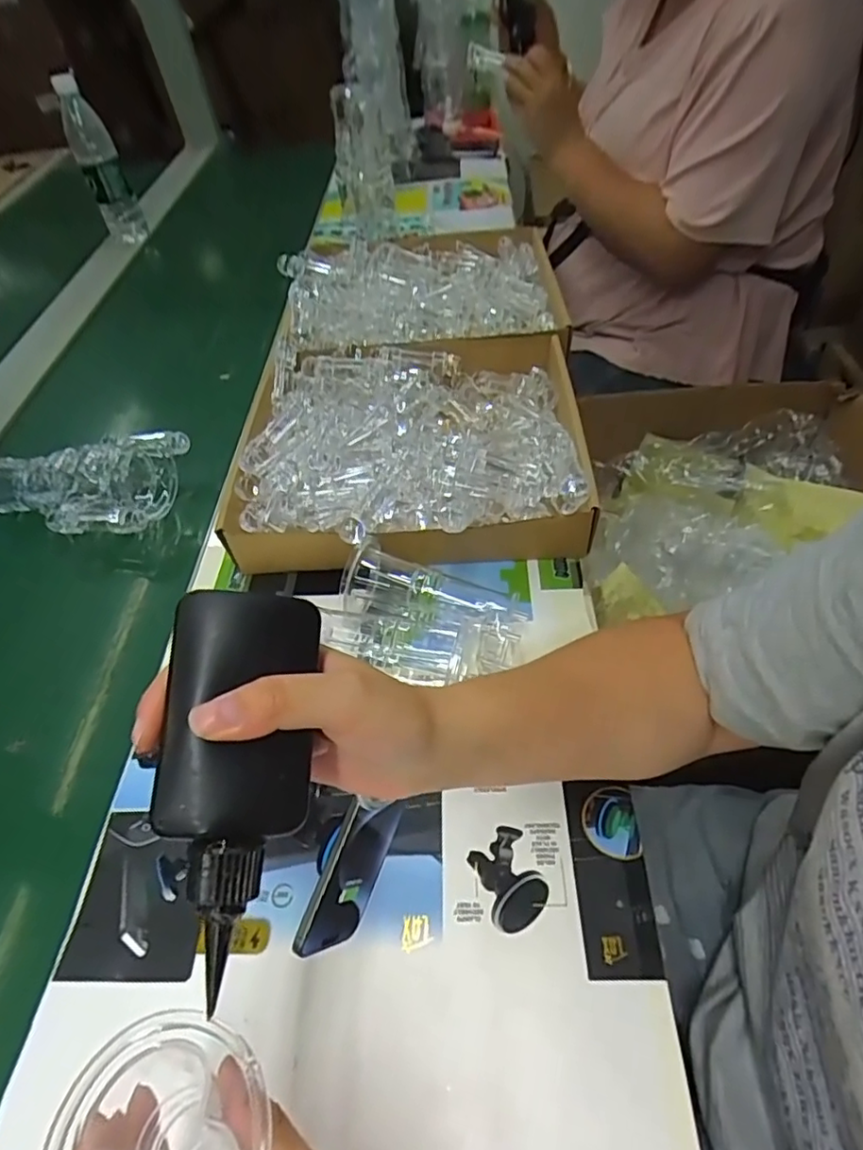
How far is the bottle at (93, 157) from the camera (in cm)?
99.6
